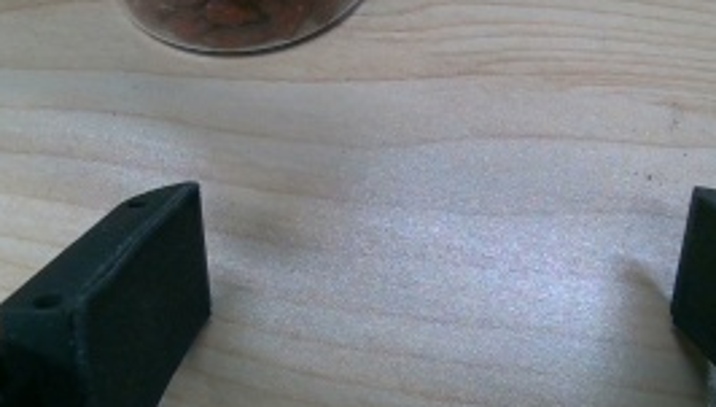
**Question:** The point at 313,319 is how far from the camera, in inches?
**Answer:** 4.0

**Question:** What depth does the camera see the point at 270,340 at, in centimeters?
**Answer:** 10.1

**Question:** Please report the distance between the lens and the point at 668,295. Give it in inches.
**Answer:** 4.0

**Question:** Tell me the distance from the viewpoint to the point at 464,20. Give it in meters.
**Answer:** 0.130

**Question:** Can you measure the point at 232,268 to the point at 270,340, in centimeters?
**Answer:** 1.5

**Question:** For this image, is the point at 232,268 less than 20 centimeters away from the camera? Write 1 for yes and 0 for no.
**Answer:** 1

